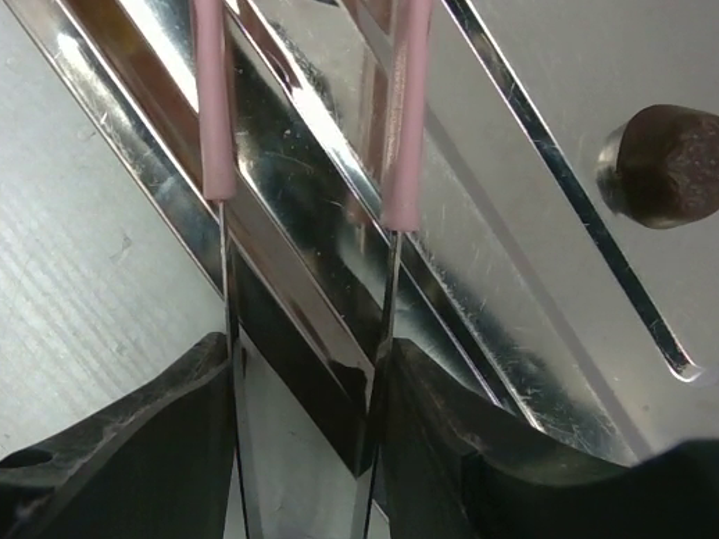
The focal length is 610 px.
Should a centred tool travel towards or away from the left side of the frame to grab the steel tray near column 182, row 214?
towards
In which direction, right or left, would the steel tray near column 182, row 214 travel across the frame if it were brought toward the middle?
right
